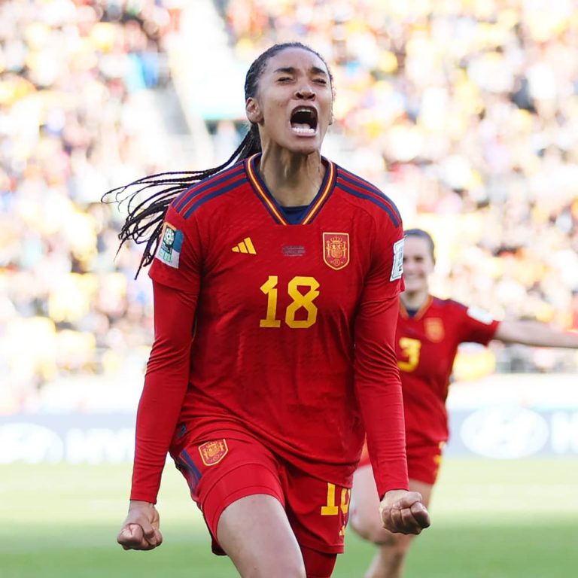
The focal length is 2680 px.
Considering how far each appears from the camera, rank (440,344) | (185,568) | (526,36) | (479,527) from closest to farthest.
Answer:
(440,344) → (185,568) → (479,527) → (526,36)

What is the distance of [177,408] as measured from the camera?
9.15 meters

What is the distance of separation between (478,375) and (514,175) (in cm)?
630

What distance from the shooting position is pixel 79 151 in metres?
41.8

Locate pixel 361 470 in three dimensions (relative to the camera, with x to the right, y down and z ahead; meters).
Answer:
(0.43, 1.08, 15.95)

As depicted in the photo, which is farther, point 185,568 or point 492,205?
point 492,205

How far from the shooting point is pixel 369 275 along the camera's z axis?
924 centimetres

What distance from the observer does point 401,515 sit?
8.54m

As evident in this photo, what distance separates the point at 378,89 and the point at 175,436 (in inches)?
1334

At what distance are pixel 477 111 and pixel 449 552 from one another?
73.1 feet

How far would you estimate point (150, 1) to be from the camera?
45406mm

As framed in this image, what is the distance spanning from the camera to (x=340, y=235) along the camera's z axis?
9125 mm

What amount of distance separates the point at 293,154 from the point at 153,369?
901 mm

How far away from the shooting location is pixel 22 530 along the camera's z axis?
2356 centimetres

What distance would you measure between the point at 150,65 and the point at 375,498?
3017 cm

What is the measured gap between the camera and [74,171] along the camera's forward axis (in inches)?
1630

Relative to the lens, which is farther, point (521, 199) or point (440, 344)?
point (521, 199)

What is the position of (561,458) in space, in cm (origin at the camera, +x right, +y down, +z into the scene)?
(348, 217, 3428)

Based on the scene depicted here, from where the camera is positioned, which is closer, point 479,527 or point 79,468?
point 479,527

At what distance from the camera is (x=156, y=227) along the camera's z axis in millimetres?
10242

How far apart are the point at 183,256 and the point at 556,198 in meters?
31.3

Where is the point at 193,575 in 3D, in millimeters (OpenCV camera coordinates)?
(-653, 1949, 18234)

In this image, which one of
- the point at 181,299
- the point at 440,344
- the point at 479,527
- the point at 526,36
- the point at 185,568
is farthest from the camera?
the point at 526,36
